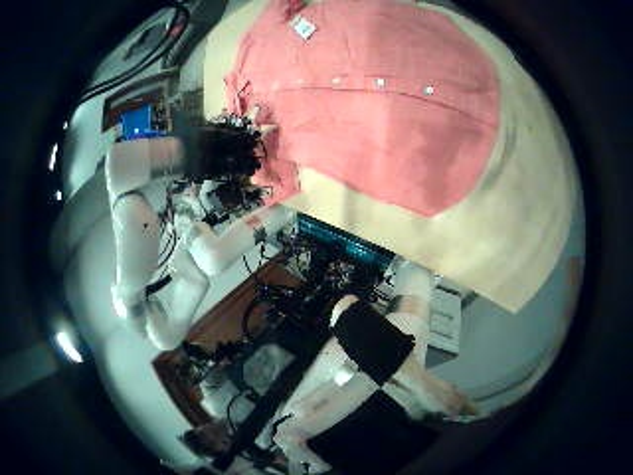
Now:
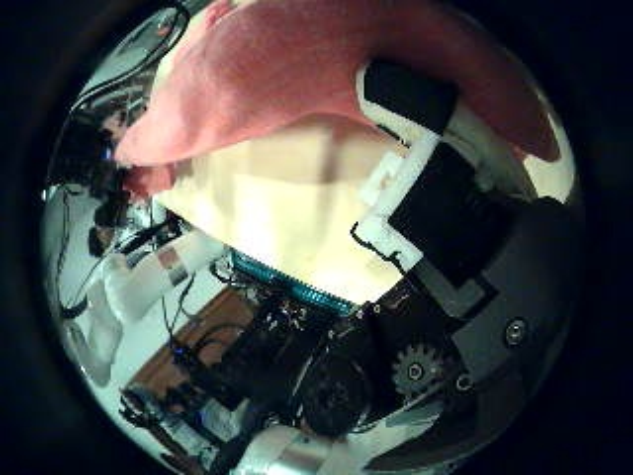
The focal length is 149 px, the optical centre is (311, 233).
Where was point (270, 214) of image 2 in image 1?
[343, 191]
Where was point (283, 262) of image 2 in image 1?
[348, 223]
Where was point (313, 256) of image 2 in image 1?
[370, 218]
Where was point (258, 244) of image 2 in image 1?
[330, 211]
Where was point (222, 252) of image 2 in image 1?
[291, 220]
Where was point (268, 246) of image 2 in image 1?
[338, 212]
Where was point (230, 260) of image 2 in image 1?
[296, 227]
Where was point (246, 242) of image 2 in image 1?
[320, 210]
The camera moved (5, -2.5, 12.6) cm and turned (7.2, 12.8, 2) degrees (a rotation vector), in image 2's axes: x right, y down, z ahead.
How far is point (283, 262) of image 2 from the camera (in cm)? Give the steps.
Match in image 1: (348, 223)
Lens distortion: small
With the camera's turn undone = (348, 223) rotated by (-7.2, -12.8, -2) degrees = (314, 241)
Shift in x = 314 − 283 = 31 px
Pixels from centre = 314 − 311 = 3 px
Depth = (focal length × move right − pixels from centre × move ahead) / shift = (149 × 5 − 3 × 12.6) / 31 = (745 − 37.8) / 31 = 707.2 / 31 = 22.8 cm
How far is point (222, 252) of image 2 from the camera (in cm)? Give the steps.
Match in image 1: (291, 220)
Lens distortion: too large to triangulate
Depth by eye ≈ 35.2 cm
